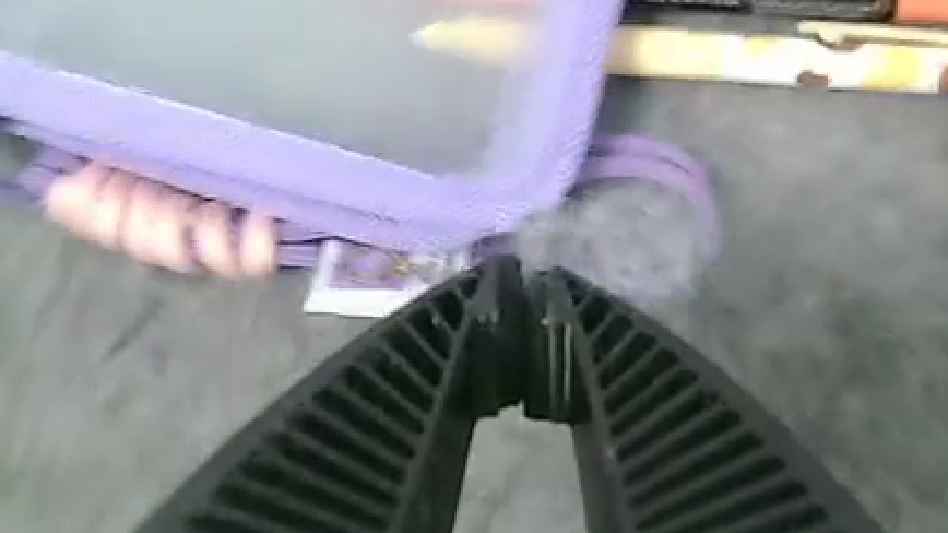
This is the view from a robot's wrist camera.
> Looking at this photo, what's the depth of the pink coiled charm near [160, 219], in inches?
7.8 inches.
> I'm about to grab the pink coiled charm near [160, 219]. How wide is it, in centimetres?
1.6 centimetres.
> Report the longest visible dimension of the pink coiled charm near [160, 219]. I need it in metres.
0.049 metres.
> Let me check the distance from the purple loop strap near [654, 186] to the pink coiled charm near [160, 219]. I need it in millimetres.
102 millimetres.
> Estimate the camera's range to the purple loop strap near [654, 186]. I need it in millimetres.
218 millimetres.
